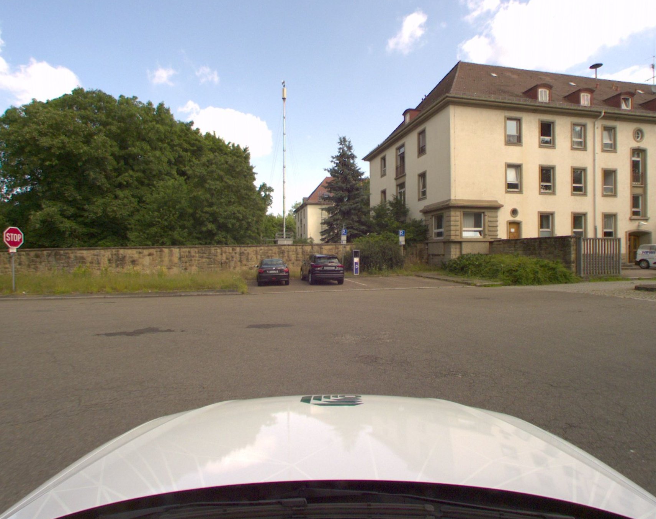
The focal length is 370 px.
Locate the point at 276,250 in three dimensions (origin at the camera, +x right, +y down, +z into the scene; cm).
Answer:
(-368, -61, 2664)

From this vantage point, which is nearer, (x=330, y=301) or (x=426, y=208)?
(x=330, y=301)

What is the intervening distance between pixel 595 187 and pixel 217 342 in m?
33.0

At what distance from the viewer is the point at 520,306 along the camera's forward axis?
10013 millimetres

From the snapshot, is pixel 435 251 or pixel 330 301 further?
pixel 435 251

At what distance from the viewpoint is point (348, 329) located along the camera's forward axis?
7.14m

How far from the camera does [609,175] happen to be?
30.3 metres

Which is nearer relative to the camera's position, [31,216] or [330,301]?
[330,301]

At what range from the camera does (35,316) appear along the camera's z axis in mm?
9523

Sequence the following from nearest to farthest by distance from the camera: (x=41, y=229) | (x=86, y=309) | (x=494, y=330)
(x=494, y=330) → (x=86, y=309) → (x=41, y=229)

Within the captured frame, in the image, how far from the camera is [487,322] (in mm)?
7925

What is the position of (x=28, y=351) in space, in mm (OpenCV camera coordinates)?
(-4580, 1386, 5682)

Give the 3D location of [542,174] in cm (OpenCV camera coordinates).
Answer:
(1611, -625, 2785)

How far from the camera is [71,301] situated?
13.8m

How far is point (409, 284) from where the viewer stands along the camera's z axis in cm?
1893

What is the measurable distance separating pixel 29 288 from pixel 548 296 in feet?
67.3

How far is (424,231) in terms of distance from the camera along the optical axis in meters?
29.5

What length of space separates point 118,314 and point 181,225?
1035 inches

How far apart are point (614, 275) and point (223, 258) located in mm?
23753

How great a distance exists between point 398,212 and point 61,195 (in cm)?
3190

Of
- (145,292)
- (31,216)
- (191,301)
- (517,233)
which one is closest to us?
(191,301)

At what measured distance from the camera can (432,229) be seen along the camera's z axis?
94.8 ft

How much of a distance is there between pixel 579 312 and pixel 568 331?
8.05 ft
